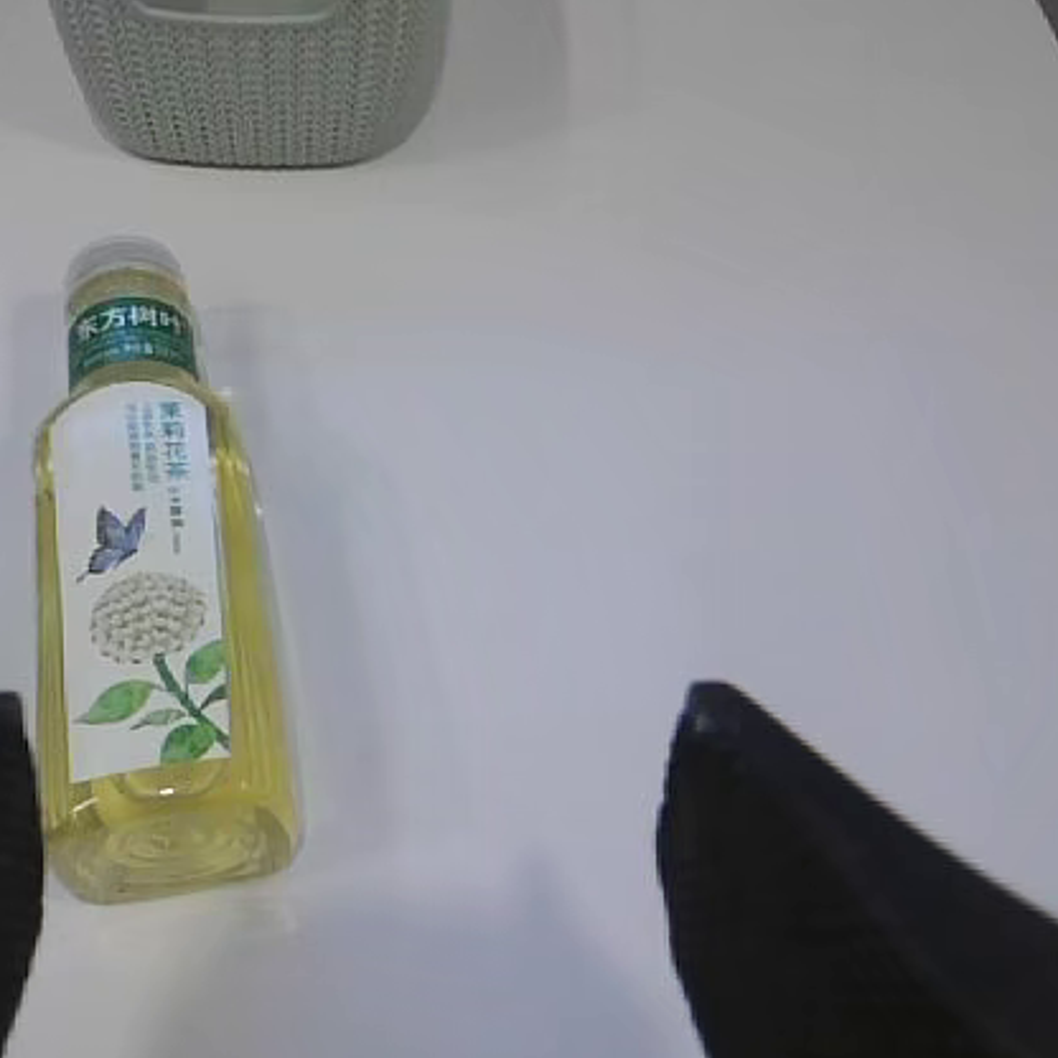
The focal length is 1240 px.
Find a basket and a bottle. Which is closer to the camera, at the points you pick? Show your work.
Basket: pixel (242, 36), depth ≈ 44.0 cm
Bottle: pixel (161, 598), depth ≈ 31.3 cm
Compare the depths: 31.3 < 44.0
Closer to the camera: bottle
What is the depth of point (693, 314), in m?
0.46
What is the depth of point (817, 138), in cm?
52.6
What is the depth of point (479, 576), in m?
0.39
